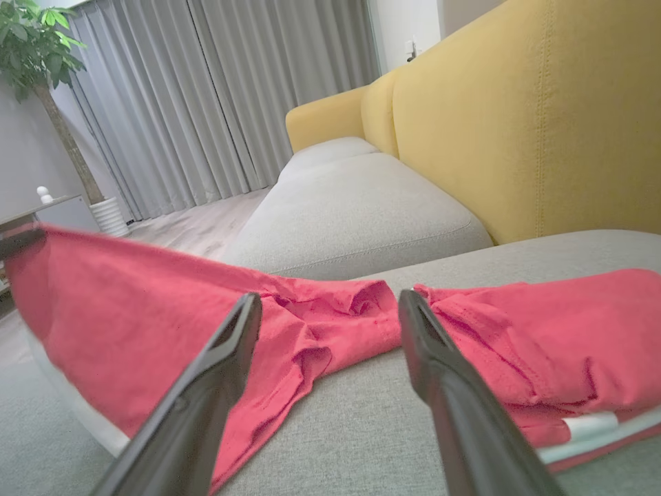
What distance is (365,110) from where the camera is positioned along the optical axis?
2.255 meters

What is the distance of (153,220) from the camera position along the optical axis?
348.9cm

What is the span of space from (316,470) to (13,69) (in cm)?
371.6

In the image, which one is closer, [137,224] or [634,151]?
[634,151]

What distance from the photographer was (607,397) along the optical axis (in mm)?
156

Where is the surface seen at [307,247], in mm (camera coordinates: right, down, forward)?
(-44, 0, 643)

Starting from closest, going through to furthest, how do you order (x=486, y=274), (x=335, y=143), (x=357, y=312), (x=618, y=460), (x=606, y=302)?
(x=618, y=460) → (x=606, y=302) → (x=357, y=312) → (x=486, y=274) → (x=335, y=143)

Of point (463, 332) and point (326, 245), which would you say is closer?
point (463, 332)

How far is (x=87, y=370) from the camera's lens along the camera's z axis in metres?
0.228

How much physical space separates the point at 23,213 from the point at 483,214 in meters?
2.758

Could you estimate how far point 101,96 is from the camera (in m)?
3.329

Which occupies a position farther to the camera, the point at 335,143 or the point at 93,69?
the point at 93,69

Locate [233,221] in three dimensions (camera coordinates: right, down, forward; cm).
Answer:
(-74.2, -19.7, 259.7)

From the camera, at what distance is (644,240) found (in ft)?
1.215

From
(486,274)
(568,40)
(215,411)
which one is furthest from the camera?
(568,40)

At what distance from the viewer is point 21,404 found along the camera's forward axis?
330 millimetres

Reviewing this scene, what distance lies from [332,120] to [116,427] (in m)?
2.739

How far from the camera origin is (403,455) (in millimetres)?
186

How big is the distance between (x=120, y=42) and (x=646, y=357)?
4154 mm

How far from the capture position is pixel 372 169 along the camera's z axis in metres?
1.135

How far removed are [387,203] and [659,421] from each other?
598 mm

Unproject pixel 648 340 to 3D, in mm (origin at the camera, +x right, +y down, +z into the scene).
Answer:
(173, 50, 178)

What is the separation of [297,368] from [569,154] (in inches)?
18.99
